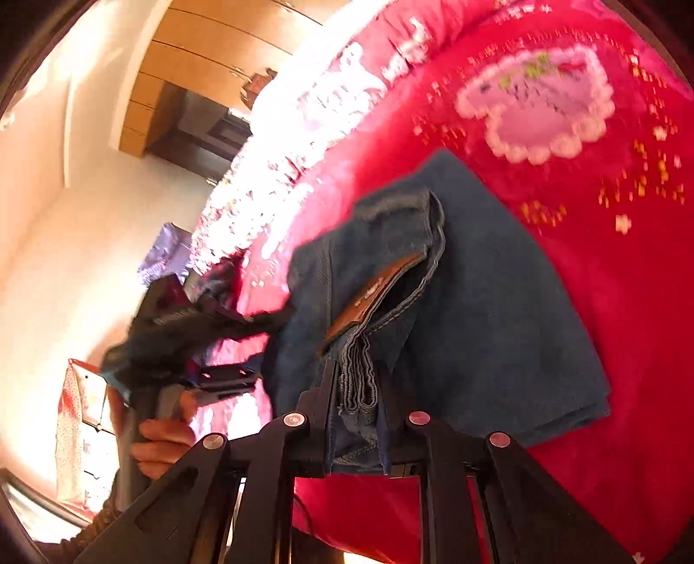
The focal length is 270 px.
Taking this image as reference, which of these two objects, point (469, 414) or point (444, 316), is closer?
point (469, 414)

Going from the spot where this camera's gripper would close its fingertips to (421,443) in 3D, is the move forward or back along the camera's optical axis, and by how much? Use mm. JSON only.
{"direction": "back", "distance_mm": 58}

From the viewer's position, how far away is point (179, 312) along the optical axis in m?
0.163

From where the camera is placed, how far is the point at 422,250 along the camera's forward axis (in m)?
0.175

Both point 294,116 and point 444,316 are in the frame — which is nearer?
point 444,316

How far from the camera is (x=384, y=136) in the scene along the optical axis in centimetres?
38.3

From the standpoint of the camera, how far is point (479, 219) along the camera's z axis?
16.8 cm

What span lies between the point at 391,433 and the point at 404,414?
10 millimetres

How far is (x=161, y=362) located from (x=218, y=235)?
0.879m

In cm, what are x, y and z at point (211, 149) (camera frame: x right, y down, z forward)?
(-196.9, -206.4, 287.7)

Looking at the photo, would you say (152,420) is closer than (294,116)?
Yes

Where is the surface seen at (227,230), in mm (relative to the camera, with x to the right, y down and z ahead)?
(-464, -251, 879)

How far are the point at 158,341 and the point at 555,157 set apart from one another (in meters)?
0.333

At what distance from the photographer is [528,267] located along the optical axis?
13.4cm

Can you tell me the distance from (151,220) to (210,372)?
2.723 m

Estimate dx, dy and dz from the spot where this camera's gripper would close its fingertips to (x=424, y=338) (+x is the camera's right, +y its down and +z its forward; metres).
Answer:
(0.045, -0.010, 0.040)

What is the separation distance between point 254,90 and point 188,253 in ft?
5.503

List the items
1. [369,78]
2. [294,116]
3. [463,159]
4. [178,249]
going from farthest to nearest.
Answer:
[178,249], [294,116], [369,78], [463,159]

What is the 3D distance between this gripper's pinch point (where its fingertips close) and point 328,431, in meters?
0.053

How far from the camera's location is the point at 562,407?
0.094 metres

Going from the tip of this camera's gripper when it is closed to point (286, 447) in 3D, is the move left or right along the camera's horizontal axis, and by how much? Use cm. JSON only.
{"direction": "left", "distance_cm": 2.1}

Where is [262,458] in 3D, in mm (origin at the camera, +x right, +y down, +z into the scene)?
(-25, 44, 61)

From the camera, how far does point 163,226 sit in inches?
70.69

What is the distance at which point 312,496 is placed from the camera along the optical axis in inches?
8.56

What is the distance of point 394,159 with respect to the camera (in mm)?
329

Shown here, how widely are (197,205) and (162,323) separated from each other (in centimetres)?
294.7

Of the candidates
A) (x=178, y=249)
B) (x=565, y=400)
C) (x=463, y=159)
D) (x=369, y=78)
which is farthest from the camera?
(x=178, y=249)
